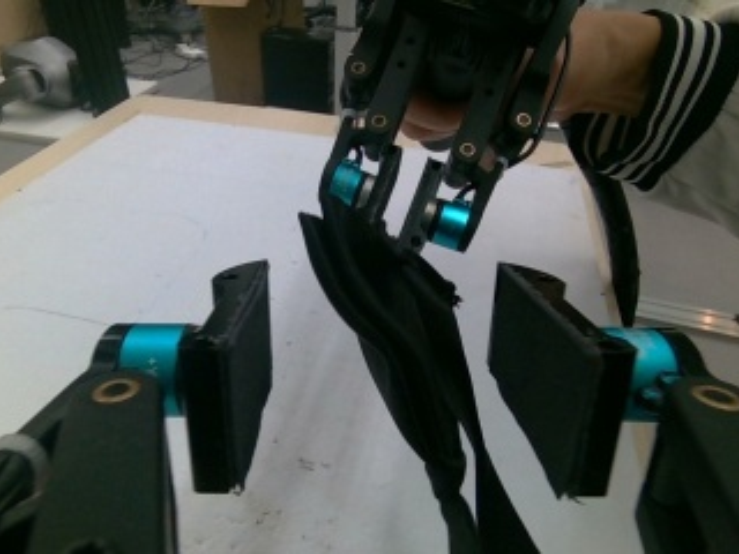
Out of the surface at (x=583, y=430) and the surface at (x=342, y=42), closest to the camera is the surface at (x=583, y=430).
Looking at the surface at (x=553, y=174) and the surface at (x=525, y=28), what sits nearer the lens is the surface at (x=525, y=28).
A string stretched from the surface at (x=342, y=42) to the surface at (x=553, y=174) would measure 164.1 centimeters.
